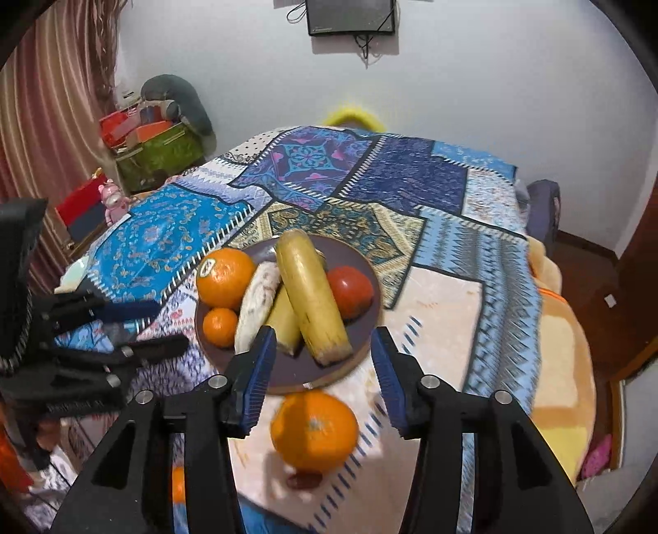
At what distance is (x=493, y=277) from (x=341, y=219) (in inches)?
8.96

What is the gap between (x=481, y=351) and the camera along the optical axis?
206 mm

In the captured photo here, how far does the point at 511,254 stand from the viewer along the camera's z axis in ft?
0.999

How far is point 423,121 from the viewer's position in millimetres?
1014

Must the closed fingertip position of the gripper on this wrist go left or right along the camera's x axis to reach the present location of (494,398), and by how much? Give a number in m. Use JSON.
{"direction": "right", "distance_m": 0.057}

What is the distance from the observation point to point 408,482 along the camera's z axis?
5.48 inches

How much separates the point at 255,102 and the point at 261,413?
148.8cm

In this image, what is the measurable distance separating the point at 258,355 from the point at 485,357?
0.219 m

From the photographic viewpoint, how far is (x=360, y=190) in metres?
0.421

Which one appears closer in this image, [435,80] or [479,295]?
[479,295]

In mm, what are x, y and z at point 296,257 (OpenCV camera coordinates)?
(-21, -12, 209)

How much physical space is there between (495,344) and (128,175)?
6.035 feet

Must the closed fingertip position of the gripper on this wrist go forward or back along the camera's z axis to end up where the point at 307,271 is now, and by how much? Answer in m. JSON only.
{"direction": "forward", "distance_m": 0.074}

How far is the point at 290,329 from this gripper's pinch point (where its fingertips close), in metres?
0.088

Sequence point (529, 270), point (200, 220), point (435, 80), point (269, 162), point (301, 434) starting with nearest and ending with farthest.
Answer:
1. point (301, 434)
2. point (529, 270)
3. point (200, 220)
4. point (269, 162)
5. point (435, 80)

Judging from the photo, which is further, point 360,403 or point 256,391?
point 360,403

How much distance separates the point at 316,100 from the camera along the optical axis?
1.093m

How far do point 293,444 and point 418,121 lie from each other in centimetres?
132.3

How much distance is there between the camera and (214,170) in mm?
477

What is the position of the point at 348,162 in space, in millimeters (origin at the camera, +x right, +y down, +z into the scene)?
(55, -219, 476)

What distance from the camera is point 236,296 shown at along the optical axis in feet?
0.763

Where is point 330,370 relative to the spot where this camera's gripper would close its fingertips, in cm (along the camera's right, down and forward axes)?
(0.6, 4.4, 6.8)

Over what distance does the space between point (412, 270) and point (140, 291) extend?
358mm

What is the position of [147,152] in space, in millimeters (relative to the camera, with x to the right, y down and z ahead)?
(-971, -666, 1053)

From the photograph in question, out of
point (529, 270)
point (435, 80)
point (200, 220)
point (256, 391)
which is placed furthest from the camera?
point (435, 80)

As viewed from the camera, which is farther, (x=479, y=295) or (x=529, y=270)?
(x=529, y=270)

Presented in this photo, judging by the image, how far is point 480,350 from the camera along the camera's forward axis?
20.7cm
